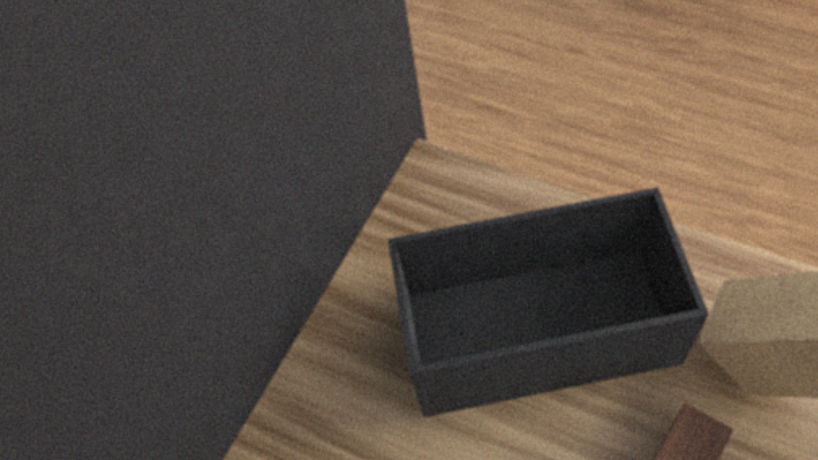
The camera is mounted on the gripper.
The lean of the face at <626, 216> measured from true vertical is 0 deg.
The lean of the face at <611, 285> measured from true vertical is 90 deg.
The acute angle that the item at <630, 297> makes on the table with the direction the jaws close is 11 deg.
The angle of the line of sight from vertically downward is 34 deg.
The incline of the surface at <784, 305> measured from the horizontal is 46 deg.
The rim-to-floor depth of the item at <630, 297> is 59 millimetres.
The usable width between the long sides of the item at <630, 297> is 69 millimetres.
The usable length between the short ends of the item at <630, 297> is 137 millimetres.
